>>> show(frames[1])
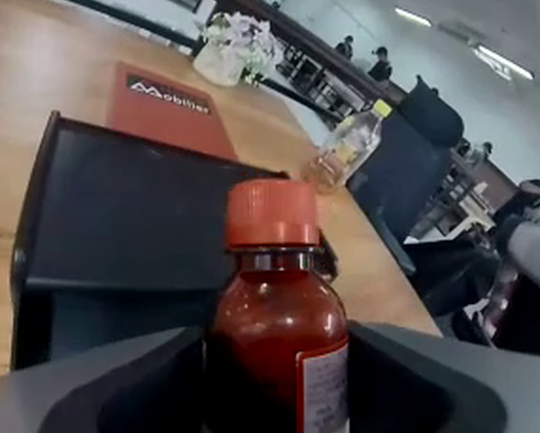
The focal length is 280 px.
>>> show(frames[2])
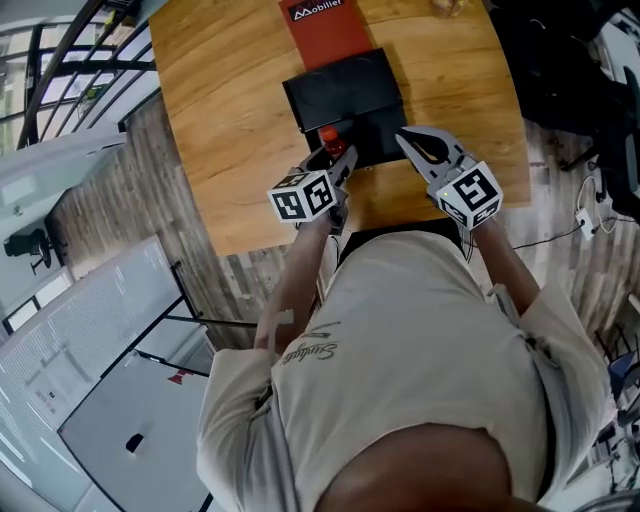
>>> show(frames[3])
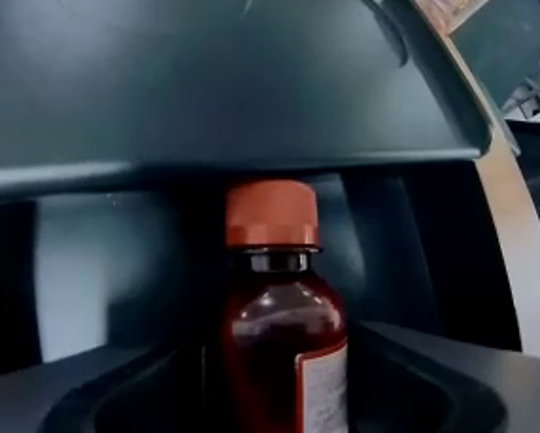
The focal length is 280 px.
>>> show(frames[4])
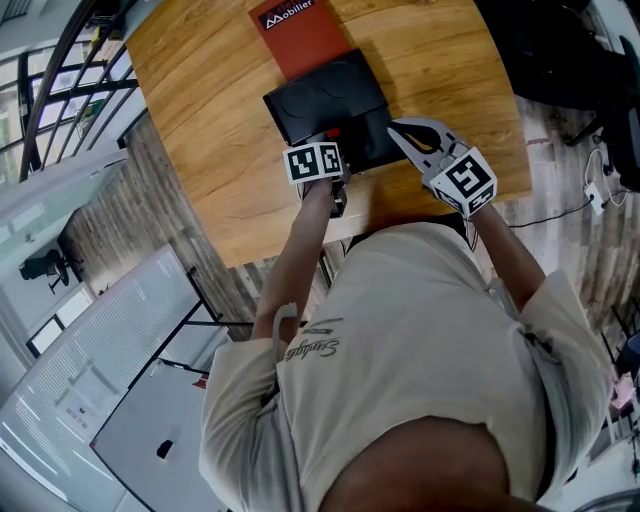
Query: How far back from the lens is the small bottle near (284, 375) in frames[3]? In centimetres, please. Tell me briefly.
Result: Roughly 7.3 centimetres from the viewpoint.
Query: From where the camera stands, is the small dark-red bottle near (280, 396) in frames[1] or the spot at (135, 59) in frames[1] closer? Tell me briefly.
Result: Closer: the small dark-red bottle near (280, 396) in frames[1]
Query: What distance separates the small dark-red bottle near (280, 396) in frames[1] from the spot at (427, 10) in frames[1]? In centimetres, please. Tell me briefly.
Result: ~716.3 centimetres
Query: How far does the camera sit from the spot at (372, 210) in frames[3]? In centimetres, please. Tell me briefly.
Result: Maybe 17.4 centimetres.
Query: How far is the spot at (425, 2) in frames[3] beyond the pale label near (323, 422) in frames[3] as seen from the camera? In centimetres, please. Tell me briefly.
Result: 21.6 centimetres farther.
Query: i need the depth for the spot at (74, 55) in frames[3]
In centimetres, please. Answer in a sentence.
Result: The spot at (74, 55) in frames[3] sits about 6.3 centimetres away.
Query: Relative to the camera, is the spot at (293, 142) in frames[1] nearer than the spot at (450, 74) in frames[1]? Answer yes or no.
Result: Yes
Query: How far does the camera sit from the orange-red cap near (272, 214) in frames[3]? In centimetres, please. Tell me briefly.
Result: Maybe 7.8 centimetres.
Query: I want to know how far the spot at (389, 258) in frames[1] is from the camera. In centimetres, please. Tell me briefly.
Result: Maybe 53.1 centimetres.
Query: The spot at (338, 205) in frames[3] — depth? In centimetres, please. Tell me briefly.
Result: About 16.4 centimetres from the camera.
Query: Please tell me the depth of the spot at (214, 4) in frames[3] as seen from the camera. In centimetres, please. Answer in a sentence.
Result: I'd say 9.0 centimetres.
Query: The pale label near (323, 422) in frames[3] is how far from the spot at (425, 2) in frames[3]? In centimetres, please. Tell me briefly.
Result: Looks like 45.0 centimetres.
